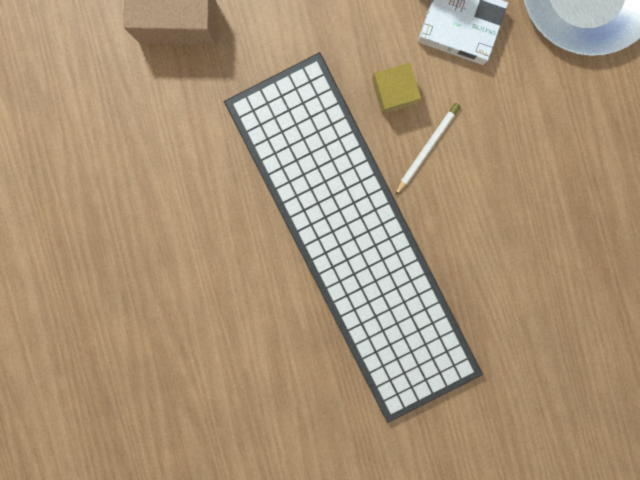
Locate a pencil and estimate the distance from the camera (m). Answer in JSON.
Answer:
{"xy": [428, 146], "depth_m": 0.931}

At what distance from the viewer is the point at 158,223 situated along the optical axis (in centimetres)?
94.0

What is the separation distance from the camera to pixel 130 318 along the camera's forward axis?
943mm

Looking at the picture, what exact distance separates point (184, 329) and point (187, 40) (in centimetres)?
34.6

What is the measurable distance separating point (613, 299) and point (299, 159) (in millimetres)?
417

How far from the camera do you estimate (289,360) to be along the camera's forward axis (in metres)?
0.944

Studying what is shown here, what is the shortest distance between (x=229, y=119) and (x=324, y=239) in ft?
0.609

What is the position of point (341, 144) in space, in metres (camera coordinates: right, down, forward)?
(0.026, -0.114, 0.925)

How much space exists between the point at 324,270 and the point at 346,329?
0.076 metres

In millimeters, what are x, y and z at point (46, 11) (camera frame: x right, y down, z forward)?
(-330, -276, 935)

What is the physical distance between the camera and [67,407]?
945 millimetres

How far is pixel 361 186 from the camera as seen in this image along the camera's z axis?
923 mm

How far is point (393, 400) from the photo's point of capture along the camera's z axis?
92.8 centimetres

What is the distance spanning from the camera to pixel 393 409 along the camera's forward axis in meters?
0.928

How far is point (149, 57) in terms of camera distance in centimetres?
93.7

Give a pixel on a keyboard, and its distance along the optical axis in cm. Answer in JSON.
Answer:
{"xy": [353, 237], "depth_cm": 92.7}
